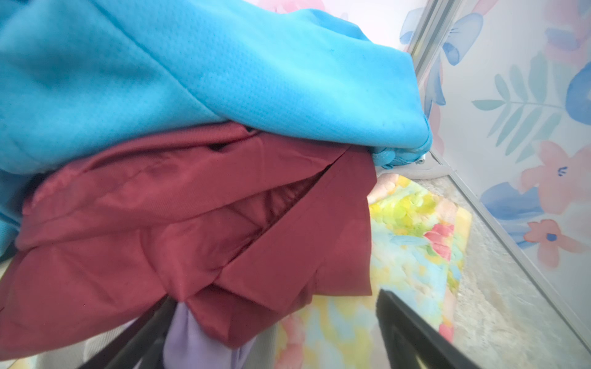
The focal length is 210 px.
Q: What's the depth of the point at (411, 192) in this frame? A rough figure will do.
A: ~20 cm
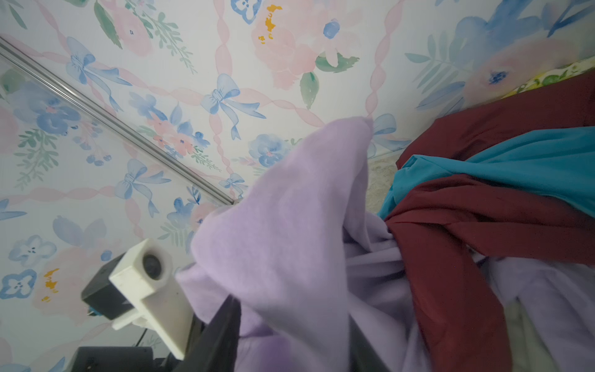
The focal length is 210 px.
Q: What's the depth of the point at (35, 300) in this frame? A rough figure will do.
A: ~51 cm
